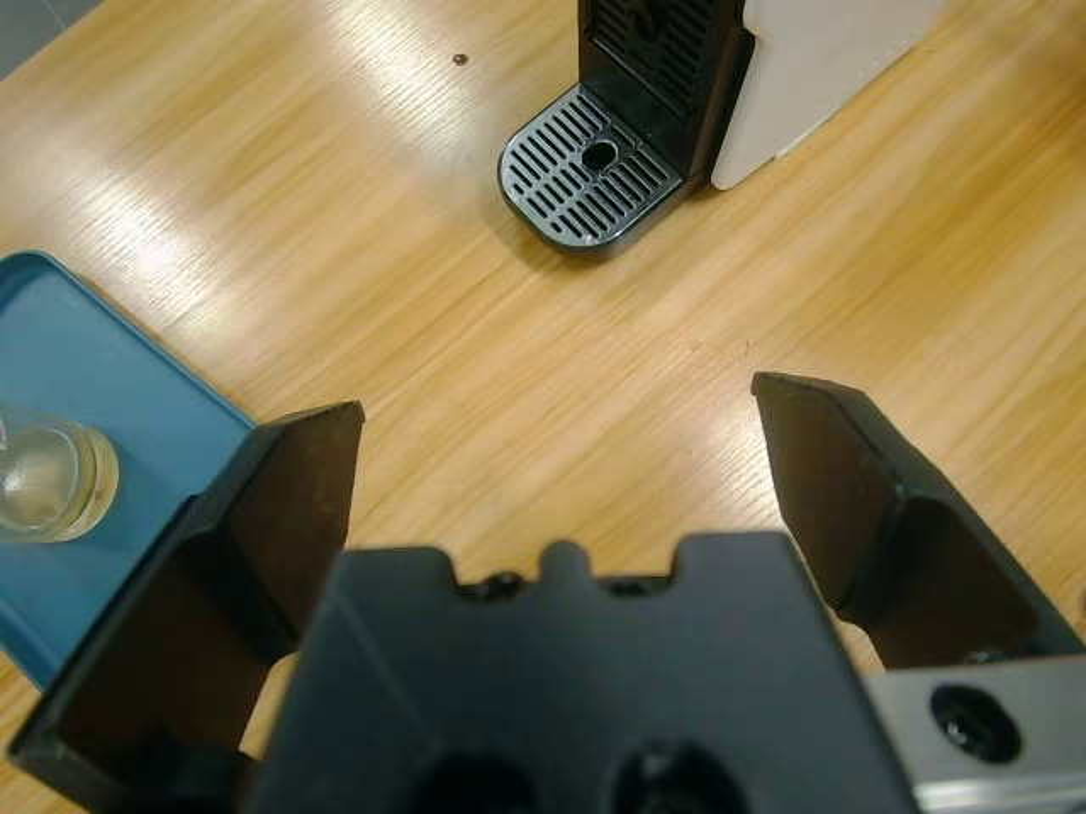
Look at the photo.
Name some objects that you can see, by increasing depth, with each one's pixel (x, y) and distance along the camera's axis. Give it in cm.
1. clear glass cup: [60, 477], 23.5 cm
2. blue tray: [65, 351], 28.6 cm

